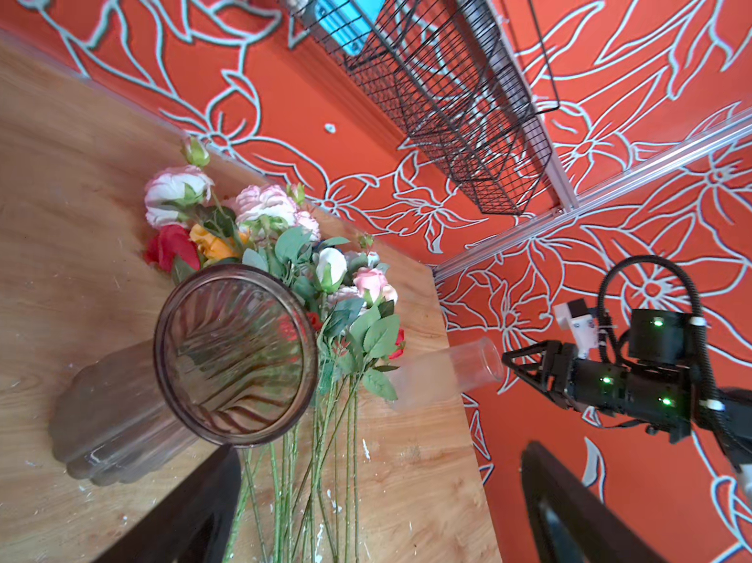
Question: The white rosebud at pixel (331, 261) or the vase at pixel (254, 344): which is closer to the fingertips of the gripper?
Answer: The vase.

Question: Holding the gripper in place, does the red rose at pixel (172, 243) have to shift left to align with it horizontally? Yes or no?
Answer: No.

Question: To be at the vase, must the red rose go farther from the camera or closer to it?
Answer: Closer.

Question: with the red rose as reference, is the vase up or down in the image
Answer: Down.

